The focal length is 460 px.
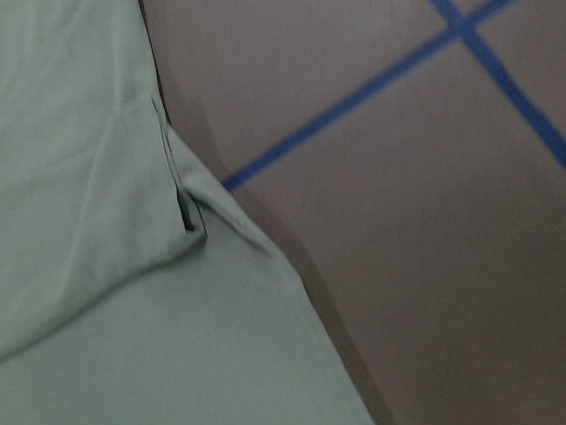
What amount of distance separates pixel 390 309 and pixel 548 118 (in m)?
0.140

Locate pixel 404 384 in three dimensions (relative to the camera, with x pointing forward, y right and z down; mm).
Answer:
(268, 70, 99)

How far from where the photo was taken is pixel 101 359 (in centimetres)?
33.4

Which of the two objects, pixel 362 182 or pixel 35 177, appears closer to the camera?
pixel 362 182

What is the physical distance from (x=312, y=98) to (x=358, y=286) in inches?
5.00

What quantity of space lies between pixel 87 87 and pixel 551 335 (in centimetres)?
36.7

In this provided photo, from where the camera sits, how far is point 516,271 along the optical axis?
0.836ft

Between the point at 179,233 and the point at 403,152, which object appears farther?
the point at 179,233

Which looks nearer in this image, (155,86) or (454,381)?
(454,381)

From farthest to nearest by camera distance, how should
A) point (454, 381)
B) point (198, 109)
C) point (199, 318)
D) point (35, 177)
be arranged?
1. point (35, 177)
2. point (198, 109)
3. point (199, 318)
4. point (454, 381)

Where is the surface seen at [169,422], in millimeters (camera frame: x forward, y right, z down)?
(313, -77, 142)

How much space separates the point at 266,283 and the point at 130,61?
0.204m

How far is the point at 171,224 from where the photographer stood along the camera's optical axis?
328mm

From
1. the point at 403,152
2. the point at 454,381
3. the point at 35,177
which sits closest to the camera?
the point at 454,381

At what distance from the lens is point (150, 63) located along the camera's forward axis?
1.158 ft

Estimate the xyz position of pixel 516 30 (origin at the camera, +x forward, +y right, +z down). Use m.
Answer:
(0.269, 0.136, -0.106)

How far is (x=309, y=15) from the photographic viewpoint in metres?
0.315

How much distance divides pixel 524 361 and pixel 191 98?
27.3 cm

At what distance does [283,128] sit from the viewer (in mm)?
313

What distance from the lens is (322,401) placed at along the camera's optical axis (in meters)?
0.284

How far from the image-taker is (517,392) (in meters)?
0.248

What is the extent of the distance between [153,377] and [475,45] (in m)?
0.299

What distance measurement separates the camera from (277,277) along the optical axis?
30.1 centimetres
